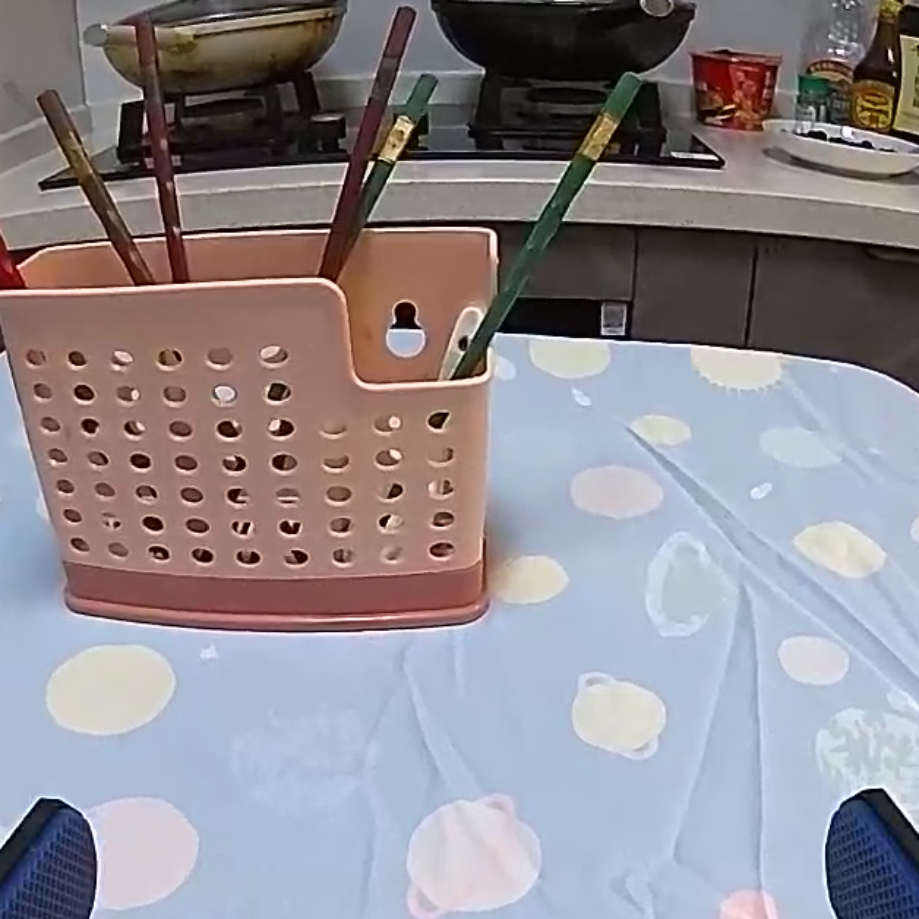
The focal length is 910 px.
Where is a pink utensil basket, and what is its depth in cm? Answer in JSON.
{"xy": [249, 448], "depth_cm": 32.1}
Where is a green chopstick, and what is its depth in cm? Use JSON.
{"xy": [509, 289], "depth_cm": 33.3}
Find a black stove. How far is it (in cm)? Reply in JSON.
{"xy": [274, 123], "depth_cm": 101.6}
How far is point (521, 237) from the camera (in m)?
0.831
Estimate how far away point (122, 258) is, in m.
0.307
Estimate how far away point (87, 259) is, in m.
0.337
